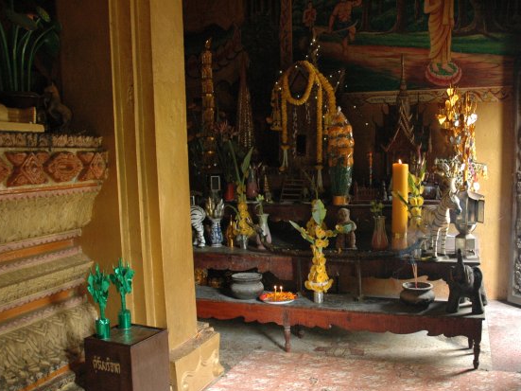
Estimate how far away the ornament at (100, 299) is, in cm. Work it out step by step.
Edge pixels: (98, 265), (98, 337)
Physical size ~ 38.2 cm
Size in pixels = 337 - 265 = 72 px
Focal length ~ 510 px
Depth = focal length * physical size / size in pixels = 510 * 38.2 / 72 = 270.6 cm
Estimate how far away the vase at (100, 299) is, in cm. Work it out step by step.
Edge pixels: (98, 265), (98, 337)
Physical size ~ 38.2 cm
Size in pixels = 337 - 265 = 72 px
Depth = focal length * physical size / size in pixels = 510 * 38.2 / 72 = 270.6 cm
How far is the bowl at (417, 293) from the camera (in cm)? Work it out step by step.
Edge pixels: (399, 293), (434, 294)
Physical size ~ 27.2 cm
Size in pixels = sqrt((434 - 399)**2 + (294 - 293)**2) = 35 px
Depth = focal length * physical size / size in pixels = 510 * 27.2 / 35 = 396.3 cm
